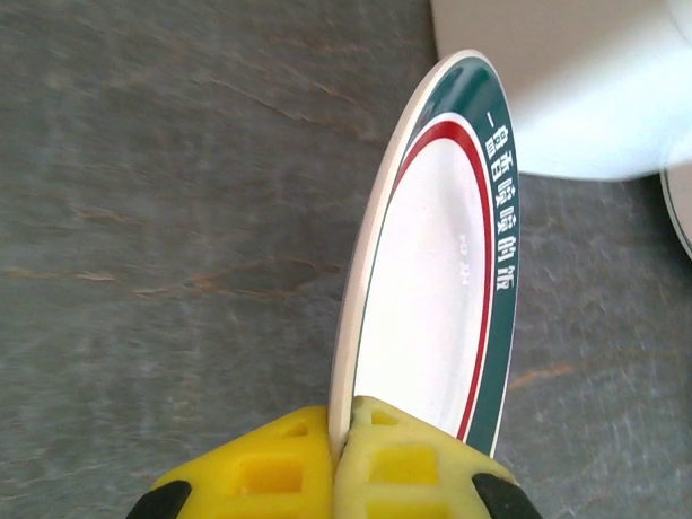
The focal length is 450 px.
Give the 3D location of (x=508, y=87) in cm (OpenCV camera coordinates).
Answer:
(8.1, -8.6, 22.1)

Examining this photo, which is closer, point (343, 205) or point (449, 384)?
point (449, 384)

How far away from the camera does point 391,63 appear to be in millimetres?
264

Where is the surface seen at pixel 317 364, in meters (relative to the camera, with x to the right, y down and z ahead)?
(-0.014, 0.052, 0.218)

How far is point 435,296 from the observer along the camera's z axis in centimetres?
17.3

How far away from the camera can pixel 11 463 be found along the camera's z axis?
162 millimetres

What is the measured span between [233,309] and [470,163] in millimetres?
121

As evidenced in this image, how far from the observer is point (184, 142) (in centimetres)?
20.7

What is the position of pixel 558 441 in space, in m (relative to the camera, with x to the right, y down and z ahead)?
(0.131, 0.113, 0.273)

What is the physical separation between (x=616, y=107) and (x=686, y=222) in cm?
21.5

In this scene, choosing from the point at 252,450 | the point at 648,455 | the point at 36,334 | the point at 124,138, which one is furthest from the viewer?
the point at 648,455

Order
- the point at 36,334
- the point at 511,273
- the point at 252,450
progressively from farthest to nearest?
the point at 511,273, the point at 36,334, the point at 252,450

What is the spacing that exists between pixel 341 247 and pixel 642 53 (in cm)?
14.9

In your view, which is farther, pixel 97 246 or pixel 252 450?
pixel 97 246

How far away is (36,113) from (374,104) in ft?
0.54

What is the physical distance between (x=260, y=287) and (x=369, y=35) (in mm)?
163

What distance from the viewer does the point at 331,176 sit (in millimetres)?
237

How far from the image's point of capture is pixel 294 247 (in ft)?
0.73

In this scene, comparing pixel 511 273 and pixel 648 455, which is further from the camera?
pixel 648 455

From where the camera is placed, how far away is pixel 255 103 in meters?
0.23

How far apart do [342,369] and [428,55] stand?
0.25 meters

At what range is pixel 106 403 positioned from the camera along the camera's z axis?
178mm

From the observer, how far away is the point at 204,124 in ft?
0.70
